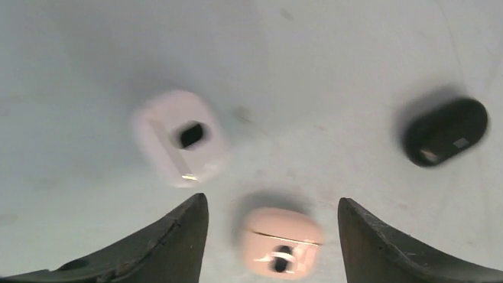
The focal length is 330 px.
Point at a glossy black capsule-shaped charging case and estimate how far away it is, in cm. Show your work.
Pixel: (448, 130)
Endpoints: (406, 152), (485, 110)
Apparent span = sqrt((485 - 406)**2 + (152 - 110)**2) = 89 px
Physical span ~ 6.4 cm
Depth = focal length * physical span / apparent span = 330 * 6.4 / 89 = 23.7 cm
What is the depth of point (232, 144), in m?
0.214
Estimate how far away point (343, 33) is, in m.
0.221
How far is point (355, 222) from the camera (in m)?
0.118
